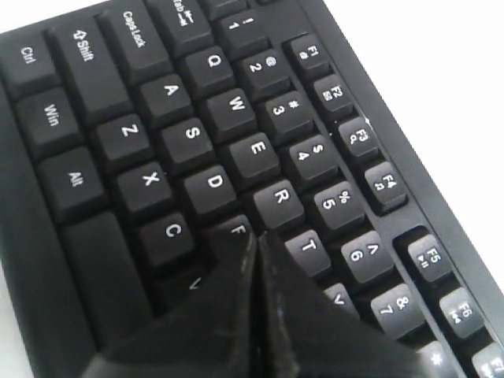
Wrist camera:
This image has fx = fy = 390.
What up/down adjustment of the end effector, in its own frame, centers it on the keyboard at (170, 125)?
4.1 cm up

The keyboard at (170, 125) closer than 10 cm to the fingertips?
yes

